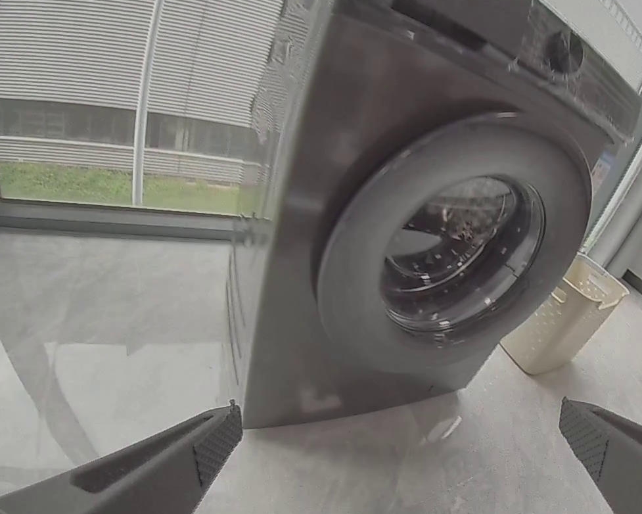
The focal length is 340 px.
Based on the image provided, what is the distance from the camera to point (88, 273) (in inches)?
35.16

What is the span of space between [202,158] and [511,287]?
965mm

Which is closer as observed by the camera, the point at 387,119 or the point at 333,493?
the point at 387,119

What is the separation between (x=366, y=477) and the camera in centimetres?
62.8

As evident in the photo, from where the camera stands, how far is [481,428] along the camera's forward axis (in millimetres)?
765

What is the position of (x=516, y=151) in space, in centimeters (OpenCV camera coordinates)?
(25.0, -13.8, 38.0)

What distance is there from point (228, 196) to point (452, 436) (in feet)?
3.29

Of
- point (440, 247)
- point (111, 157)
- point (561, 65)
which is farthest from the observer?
point (111, 157)

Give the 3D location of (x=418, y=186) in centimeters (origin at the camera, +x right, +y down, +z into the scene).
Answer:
(11.0, -8.1, 37.1)

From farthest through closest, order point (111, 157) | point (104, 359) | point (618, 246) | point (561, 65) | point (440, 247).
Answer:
1. point (618, 246)
2. point (111, 157)
3. point (104, 359)
4. point (440, 247)
5. point (561, 65)

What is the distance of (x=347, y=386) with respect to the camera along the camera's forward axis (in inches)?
25.45

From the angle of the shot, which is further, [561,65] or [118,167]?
[118,167]

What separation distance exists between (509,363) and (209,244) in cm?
108.1

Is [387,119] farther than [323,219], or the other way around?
[323,219]

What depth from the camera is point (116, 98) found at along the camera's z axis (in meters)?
0.88

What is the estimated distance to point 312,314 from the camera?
1.617ft

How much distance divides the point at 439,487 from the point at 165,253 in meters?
0.99

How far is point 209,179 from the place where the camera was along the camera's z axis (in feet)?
3.67

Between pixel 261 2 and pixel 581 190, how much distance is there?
3.080 feet

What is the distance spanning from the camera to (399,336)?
0.53 meters

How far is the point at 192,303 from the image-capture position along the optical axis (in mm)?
922

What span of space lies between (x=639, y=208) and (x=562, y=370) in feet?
5.08

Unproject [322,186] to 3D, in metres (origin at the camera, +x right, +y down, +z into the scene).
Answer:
(0.000, -0.078, 0.373)
